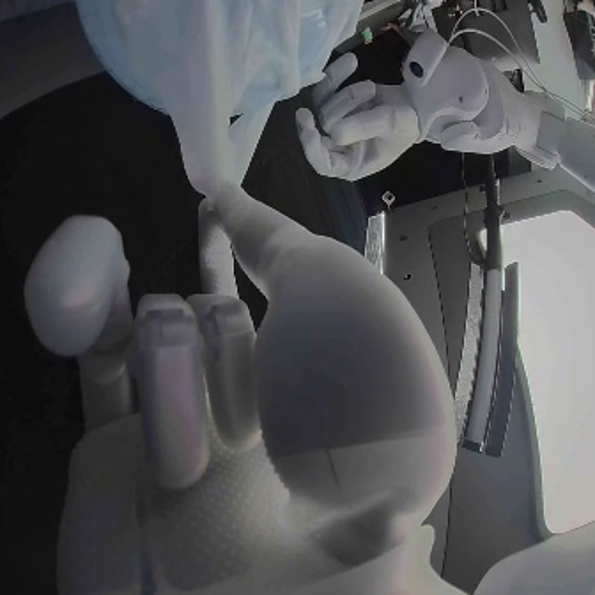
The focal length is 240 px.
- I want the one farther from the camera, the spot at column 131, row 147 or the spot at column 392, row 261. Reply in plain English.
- The spot at column 392, row 261 lies farther out.
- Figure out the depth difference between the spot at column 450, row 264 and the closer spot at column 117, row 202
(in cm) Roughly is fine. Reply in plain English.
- The spot at column 450, row 264 is farther by 165 cm.
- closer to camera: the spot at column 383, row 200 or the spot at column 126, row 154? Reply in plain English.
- The spot at column 126, row 154, by the look of it.
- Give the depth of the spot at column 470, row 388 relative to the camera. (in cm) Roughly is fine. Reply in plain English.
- Maybe 46 cm.
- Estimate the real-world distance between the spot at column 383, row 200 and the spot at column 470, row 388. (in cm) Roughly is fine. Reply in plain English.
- I get 299 cm.
